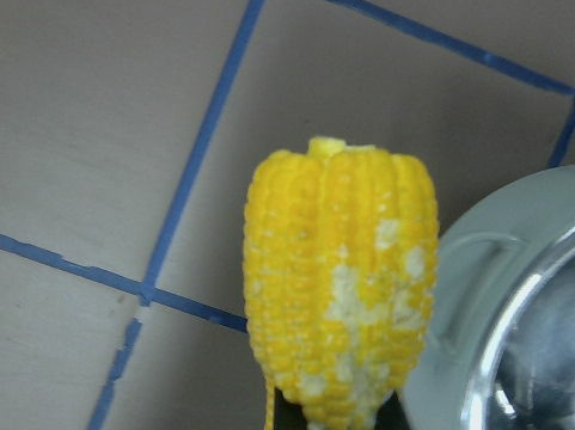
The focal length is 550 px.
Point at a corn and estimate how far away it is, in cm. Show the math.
Pixel: (341, 223)
Opposite edges: (248, 321), (426, 321)
Size in the image = 426 − 248 = 178 px
Real size ≈ 4.5 cm
Depth = focal length × real size ÷ size in the image = 550 × 4.5 ÷ 178 = 13.9 cm
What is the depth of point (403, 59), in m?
0.39
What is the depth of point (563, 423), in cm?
37.9
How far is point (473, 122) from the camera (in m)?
0.40
